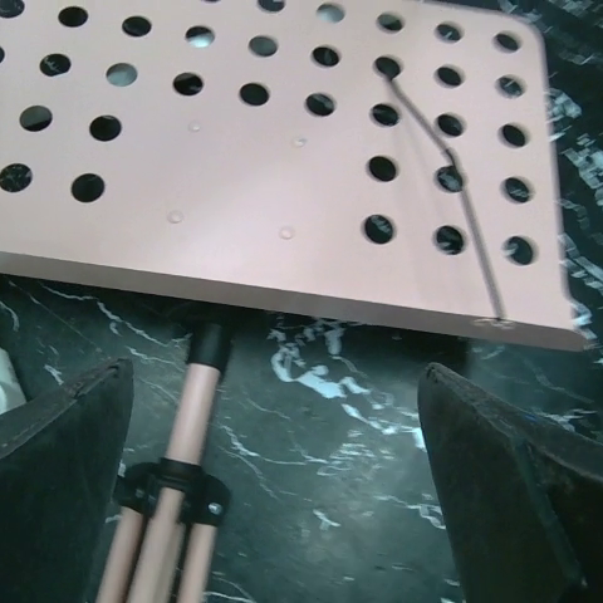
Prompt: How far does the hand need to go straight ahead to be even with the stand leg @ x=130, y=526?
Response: 16 millimeters.

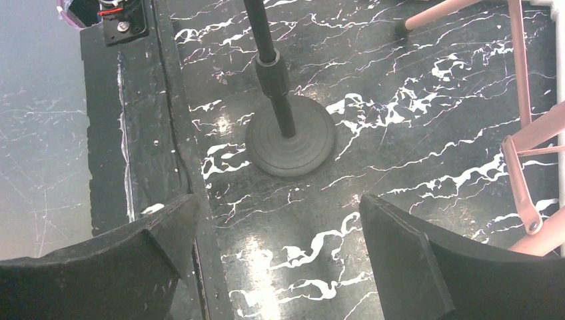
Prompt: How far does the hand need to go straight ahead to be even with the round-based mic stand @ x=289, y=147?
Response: 156 millimeters.

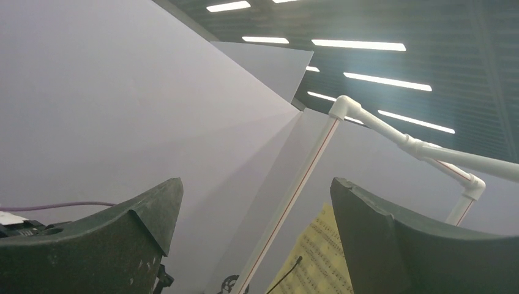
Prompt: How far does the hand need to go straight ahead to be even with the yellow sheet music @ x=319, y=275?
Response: 30 millimeters.

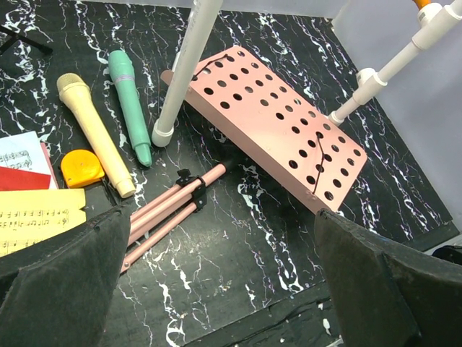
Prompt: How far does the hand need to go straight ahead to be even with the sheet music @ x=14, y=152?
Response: 234 millimeters.

